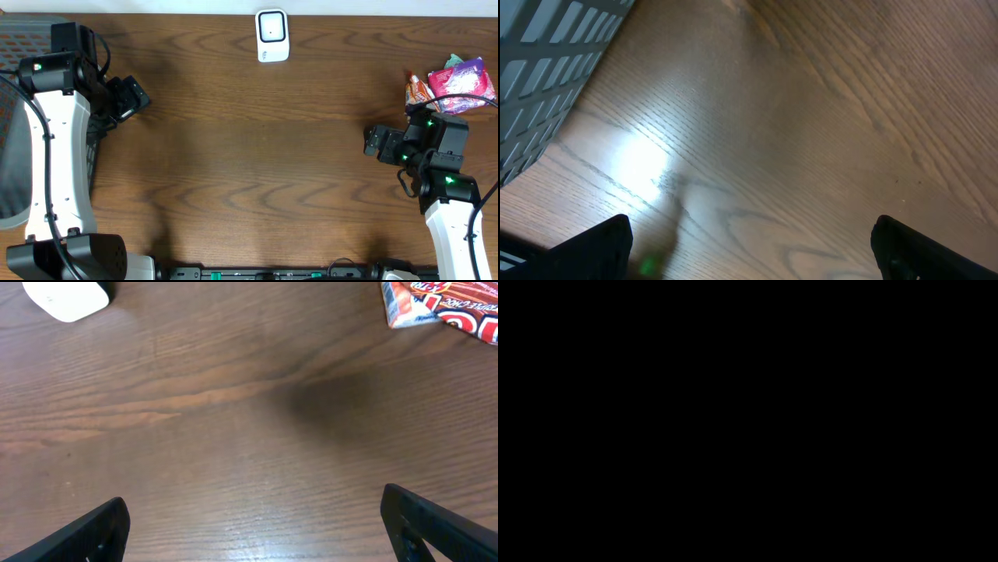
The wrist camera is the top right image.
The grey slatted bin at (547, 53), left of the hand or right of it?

left

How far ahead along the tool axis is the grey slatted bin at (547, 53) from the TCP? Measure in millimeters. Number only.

89

